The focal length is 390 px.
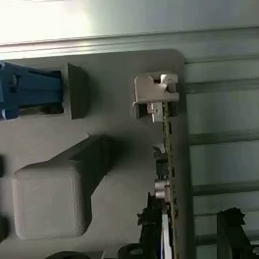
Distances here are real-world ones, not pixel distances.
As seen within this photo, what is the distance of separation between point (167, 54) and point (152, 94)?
4.98 inches

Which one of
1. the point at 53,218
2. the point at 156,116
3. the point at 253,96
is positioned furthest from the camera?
the point at 253,96

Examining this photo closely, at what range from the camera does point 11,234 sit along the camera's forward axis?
30.8 cm

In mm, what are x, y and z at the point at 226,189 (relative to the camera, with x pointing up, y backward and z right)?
(-47, -299, 76)

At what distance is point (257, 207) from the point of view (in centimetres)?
29.7

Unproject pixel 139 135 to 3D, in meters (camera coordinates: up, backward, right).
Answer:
(-0.004, -0.298, 0.008)

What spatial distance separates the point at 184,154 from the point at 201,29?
0.319ft

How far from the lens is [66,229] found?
0.159 metres

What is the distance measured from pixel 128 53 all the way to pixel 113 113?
0.047m

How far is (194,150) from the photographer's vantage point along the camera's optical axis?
0.298m

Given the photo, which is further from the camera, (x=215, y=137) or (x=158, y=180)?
(x=215, y=137)

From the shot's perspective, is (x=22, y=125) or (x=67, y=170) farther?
(x=22, y=125)

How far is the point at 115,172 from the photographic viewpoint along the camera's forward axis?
0.302 metres

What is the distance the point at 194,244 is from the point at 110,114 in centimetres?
12.1

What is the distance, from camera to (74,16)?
29.7 centimetres

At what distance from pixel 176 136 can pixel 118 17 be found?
10.2cm

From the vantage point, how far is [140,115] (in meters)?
0.265

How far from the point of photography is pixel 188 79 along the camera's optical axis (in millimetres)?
294

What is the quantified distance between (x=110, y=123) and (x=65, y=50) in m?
0.066

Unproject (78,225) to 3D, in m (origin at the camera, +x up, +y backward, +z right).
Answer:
(-0.038, -0.159, -0.020)

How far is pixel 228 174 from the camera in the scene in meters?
0.297

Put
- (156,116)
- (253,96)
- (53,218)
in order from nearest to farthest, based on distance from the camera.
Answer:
(53,218) → (156,116) → (253,96)
